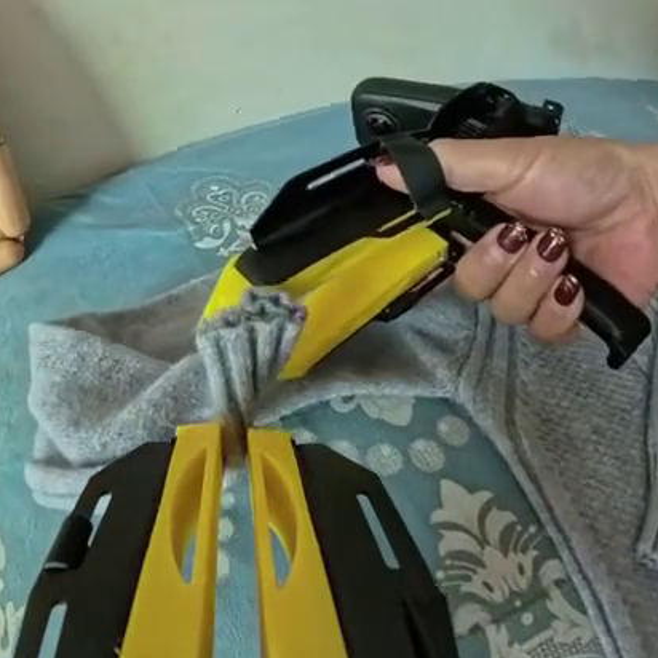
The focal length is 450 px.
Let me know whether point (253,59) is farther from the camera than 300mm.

yep

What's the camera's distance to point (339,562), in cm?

7.7cm

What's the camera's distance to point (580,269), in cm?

17.2cm

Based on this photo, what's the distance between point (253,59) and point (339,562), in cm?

51.3cm

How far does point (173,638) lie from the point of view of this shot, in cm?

5.6cm

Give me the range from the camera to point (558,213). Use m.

0.163m

